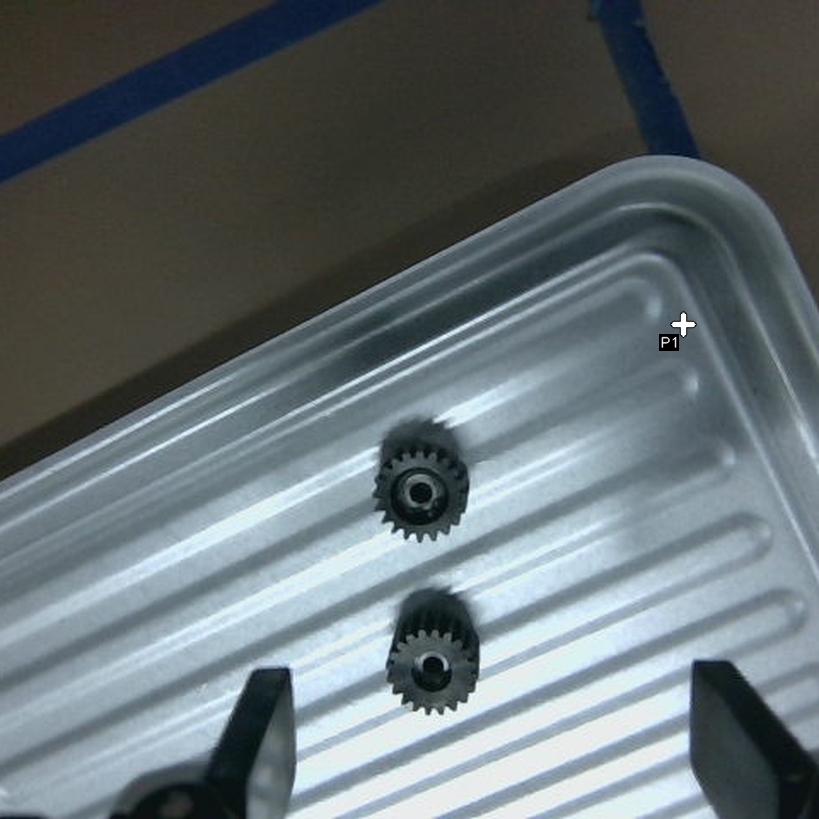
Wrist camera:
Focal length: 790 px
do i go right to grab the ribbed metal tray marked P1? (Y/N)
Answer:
Y
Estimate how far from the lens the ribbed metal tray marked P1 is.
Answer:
The depth is 180 millimeters.
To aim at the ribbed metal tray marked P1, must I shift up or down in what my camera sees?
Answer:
Move up in the image.
